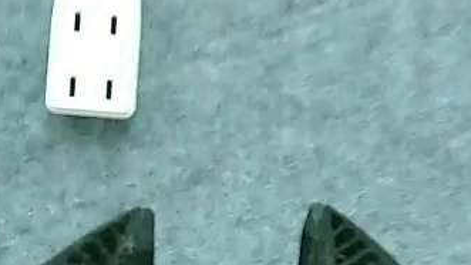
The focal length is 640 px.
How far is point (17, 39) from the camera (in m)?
0.23
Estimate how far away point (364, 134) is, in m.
0.23
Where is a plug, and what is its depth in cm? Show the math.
Position in the image: (94, 33)
Edges: (50, 32), (140, 38)
Apparent span = sqrt((140 - 50)**2 + (38 - 32)**2) = 90 px
Actual span ~ 3.0 cm
Depth = focal length * actual span / apparent span = 640 * 3.0 / 90 = 21.3 cm
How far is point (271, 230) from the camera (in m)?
0.23
